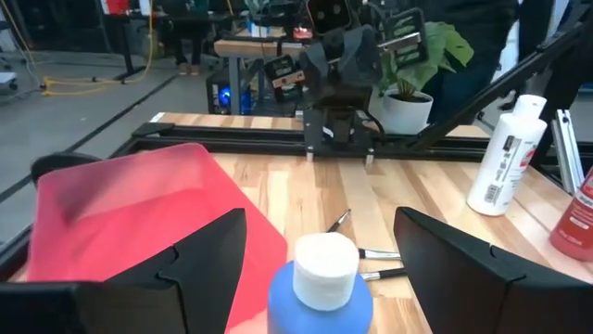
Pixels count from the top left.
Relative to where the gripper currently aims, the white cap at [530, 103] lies 26.2 centimeters right and 1.0 centimeters up.
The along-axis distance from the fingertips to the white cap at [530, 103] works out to 25.9 centimeters.
